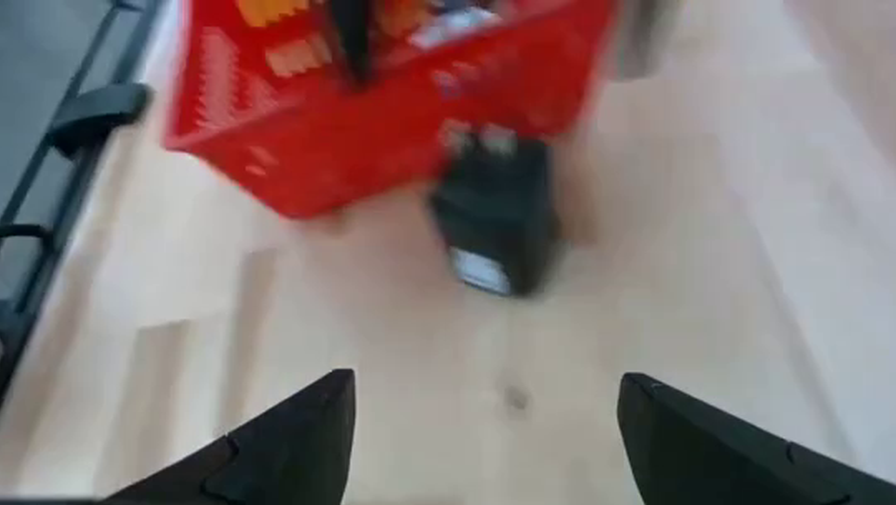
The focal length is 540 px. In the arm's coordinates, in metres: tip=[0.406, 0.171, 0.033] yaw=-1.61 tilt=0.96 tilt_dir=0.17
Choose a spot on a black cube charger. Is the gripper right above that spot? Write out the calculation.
Black cube charger: pixel (491, 198)
Spot straight below the gripper: (527, 459)
Error right in the image ≈ 0.001 m
Error up in the image ≈ 0.058 m
Image right, in the arm's axes = (cos(yaw), sin(yaw)) = (cos(-1.61), sin(-1.61)) = (-0.039, -0.999)
Image up, in the arm's axes = (-sin(yaw), cos(yaw)) = (0.999, -0.039)
Move = error right × image right + error up × image up = 0.001 × (-0.039, -0.999) + 0.058 × (0.999, -0.039) = (0.058, -0.003) m
New position = tip + move = (0.406, 0.171) + (0.058, -0.003) = (0.464, 0.168) m
Distance to move = √(0.058² + (-0.003)²) = 0.058 m
Lined up (within 0.02 m)? 0.058 ≥ 0.02, so no
